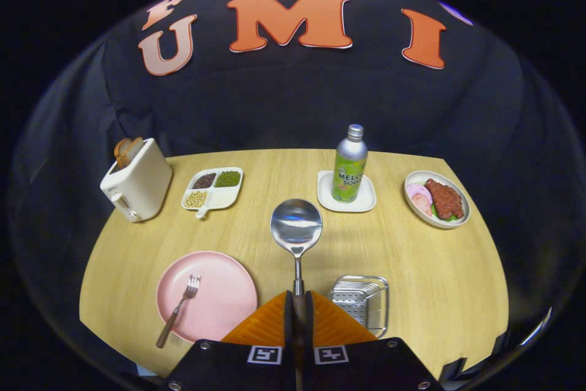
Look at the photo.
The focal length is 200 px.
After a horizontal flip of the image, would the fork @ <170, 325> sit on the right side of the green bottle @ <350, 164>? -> yes
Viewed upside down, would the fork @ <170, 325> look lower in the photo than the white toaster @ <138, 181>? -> no
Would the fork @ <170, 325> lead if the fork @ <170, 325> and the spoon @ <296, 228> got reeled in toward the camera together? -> no
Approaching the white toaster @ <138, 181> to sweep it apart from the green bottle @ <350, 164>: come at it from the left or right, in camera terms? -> right
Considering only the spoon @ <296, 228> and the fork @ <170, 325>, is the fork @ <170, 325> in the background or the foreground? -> the background
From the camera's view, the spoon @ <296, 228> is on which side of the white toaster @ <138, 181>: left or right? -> right
